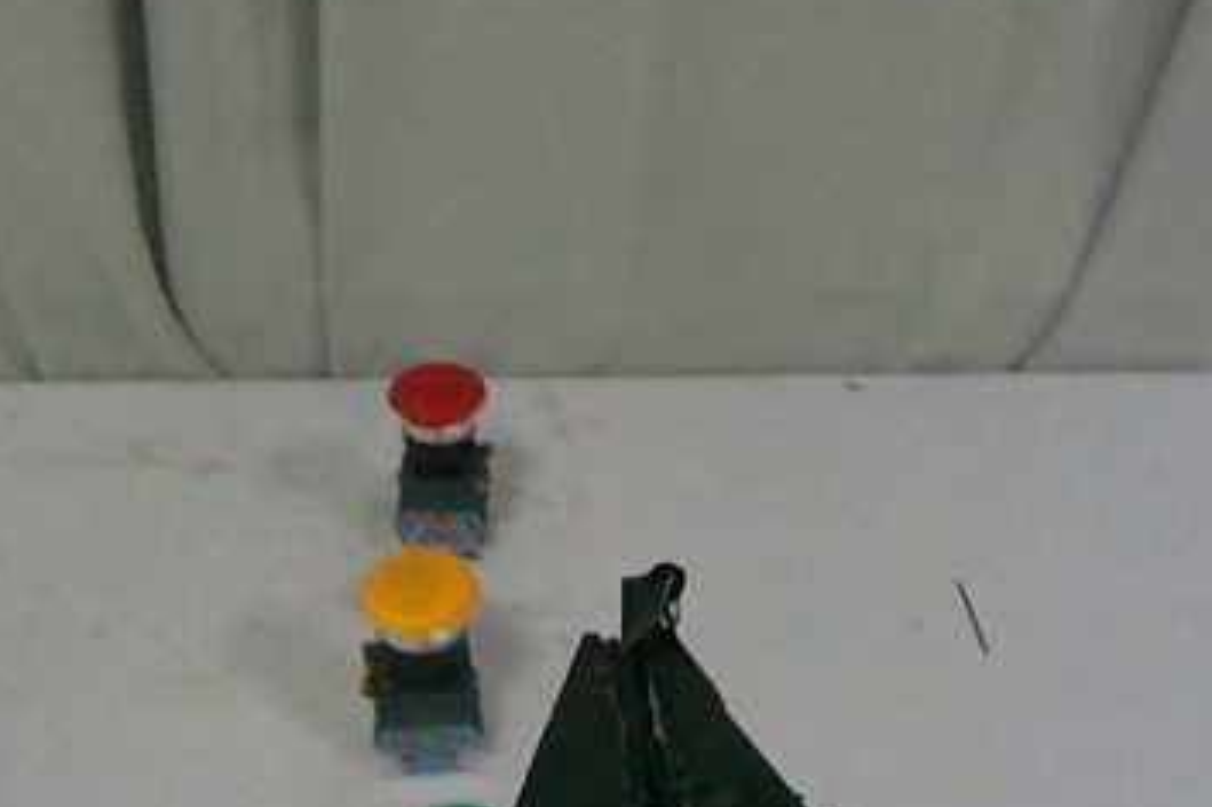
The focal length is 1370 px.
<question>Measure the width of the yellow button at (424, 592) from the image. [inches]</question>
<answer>Just about 1.5 in.</answer>
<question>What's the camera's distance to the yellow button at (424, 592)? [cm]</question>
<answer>Around 43.2 cm.</answer>
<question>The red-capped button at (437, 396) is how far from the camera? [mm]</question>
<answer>Maybe 527 mm.</answer>
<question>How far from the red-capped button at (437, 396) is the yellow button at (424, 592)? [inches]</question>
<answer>Best guess: 4.4 in.</answer>
